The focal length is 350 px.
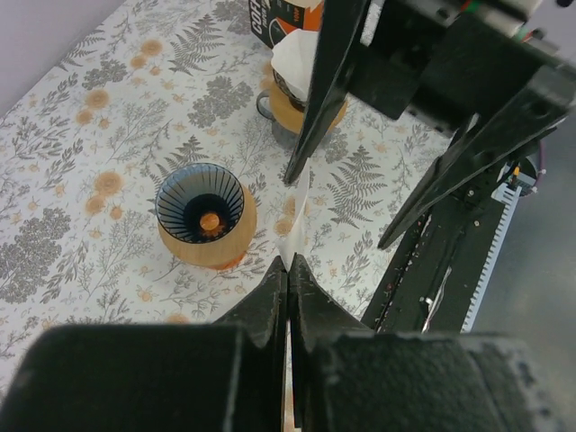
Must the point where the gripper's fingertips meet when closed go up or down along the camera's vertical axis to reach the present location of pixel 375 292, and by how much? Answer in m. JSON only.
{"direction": "down", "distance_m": 0.100}

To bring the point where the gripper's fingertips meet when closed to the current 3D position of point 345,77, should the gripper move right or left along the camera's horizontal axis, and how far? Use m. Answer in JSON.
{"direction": "right", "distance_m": 0.030}

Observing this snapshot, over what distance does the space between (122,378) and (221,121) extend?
0.644 meters

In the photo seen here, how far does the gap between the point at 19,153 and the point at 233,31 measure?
44.9 cm

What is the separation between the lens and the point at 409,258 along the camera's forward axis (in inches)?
22.63

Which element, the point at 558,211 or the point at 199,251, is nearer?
the point at 199,251

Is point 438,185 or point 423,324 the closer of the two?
point 438,185

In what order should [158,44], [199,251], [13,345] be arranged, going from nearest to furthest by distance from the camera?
[199,251] < [13,345] < [158,44]

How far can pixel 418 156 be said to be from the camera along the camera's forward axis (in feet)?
2.091

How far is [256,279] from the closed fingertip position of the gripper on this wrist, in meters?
0.411

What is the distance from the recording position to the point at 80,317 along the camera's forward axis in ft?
1.690

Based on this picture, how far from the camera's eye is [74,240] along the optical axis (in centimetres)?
55.1

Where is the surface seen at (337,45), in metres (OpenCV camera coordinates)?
(0.021, -0.084, 0.171)

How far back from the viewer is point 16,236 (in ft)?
1.795

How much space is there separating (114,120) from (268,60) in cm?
30.7

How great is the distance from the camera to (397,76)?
7.76 inches

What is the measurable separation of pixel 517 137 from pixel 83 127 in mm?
669

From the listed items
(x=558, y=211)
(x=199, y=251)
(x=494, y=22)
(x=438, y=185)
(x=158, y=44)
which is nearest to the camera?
(x=494, y=22)

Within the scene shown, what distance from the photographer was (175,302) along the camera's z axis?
1.739ft

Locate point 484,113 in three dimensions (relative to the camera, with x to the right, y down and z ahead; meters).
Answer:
(0.096, -0.052, 0.175)

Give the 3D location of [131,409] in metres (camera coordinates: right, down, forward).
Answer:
(-0.013, 0.016, 0.029)

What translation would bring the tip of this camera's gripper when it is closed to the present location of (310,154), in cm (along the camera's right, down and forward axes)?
(1.2, -5.8, 6.7)

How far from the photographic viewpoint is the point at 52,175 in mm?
583

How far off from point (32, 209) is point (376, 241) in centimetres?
56.0

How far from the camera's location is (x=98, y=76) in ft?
2.137

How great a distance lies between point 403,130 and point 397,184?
0.375ft

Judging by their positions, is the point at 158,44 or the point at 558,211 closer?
the point at 558,211
